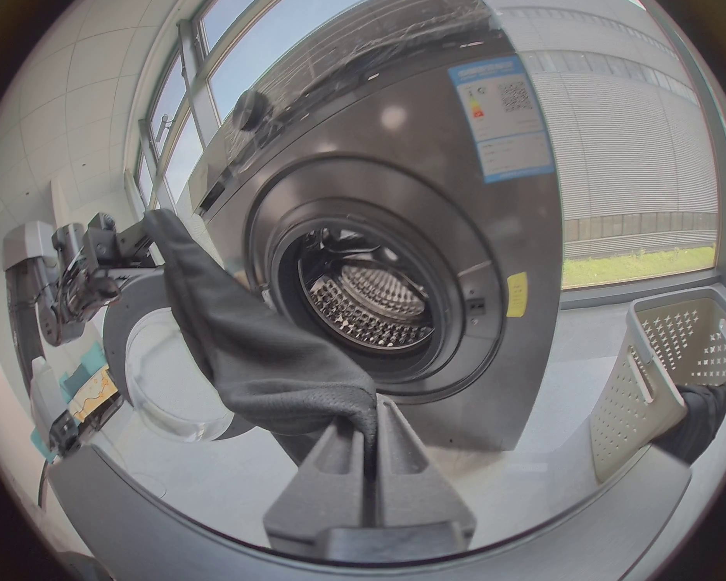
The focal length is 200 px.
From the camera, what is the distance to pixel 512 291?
0.183 metres

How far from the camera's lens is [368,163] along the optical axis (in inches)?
7.24

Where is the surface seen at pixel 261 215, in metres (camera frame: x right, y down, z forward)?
(-0.162, -0.120, 0.292)

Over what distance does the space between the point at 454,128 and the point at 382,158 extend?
7.3 centimetres

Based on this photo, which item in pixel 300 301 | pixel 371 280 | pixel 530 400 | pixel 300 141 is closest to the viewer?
pixel 300 141

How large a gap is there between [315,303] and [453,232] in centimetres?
36.2

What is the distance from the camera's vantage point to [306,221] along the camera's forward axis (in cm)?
25.5

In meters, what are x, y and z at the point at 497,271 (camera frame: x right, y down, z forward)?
(0.139, -0.020, 0.184)

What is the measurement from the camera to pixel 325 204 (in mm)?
237

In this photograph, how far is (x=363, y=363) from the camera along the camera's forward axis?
1.370 feet

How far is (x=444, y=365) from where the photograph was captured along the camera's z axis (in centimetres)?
29.5

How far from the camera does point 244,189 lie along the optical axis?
10.37 inches

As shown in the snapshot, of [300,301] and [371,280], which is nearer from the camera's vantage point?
[300,301]

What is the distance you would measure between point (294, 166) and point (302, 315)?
30.4 centimetres

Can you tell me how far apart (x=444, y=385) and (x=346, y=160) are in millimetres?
365

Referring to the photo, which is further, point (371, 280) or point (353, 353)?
point (371, 280)

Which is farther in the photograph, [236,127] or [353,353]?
[353,353]

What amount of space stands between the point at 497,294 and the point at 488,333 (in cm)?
5.9

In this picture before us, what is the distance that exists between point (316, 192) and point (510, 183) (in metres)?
0.211

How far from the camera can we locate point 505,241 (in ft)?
0.537

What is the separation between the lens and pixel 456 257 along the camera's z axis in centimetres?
20.3

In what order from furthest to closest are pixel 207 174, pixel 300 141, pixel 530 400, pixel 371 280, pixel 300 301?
pixel 371 280, pixel 300 301, pixel 207 174, pixel 530 400, pixel 300 141

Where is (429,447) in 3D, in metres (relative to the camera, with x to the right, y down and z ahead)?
(0.180, 0.429, 0.447)
